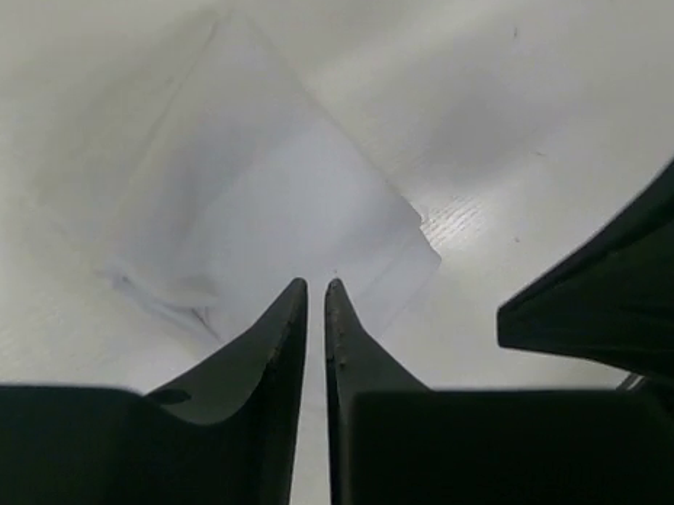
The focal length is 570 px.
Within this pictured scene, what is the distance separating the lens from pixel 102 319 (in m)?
0.302

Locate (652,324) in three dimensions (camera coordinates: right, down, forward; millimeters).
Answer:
(98, 22, 177)

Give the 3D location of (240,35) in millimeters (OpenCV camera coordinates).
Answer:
(-55, -123, 317)

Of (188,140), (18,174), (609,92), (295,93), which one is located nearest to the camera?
(18,174)

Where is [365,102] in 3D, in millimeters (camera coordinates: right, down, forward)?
(18, -97, 362)

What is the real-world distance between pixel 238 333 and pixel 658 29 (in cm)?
46.1

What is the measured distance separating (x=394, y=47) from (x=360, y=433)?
1.198ft

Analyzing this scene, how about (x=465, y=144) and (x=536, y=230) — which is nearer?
(x=465, y=144)

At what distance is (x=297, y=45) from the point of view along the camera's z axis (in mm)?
335

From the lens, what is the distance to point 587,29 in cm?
45.9

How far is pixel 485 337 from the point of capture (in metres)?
0.443

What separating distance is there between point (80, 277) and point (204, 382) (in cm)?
24.0

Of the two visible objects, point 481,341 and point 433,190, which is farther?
point 481,341

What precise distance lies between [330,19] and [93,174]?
0.550 ft

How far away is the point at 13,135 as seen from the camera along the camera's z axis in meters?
0.270

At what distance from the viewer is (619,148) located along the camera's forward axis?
1.630 feet

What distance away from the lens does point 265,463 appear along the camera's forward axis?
2.98 inches

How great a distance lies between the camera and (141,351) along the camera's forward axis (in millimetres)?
315

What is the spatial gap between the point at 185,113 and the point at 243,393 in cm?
25.9

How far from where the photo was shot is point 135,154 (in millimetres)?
299

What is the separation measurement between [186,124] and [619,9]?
39.1 cm

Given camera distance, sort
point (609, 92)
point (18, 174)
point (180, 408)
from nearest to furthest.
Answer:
point (180, 408), point (18, 174), point (609, 92)
